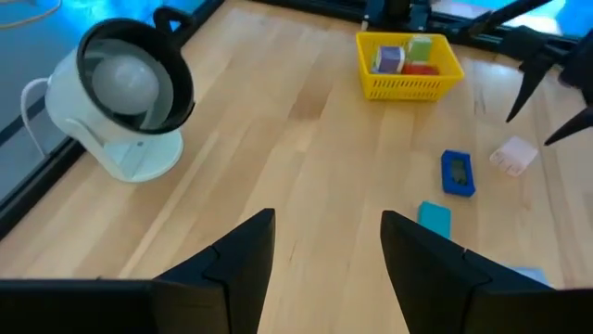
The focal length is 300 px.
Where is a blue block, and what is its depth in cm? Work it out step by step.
Pixel: (433, 213)
Edge pixels: (418, 213), (450, 224)
Size in the image = sqrt((450 - 418)**2 + (224 - 213)**2) = 34 px
Real size ~ 3.9 cm
Depth = focal length * real size / size in the image = 300 * 3.9 / 34 = 34.4 cm
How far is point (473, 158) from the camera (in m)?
0.433
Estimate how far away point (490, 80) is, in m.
0.537
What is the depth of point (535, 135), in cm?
46.3
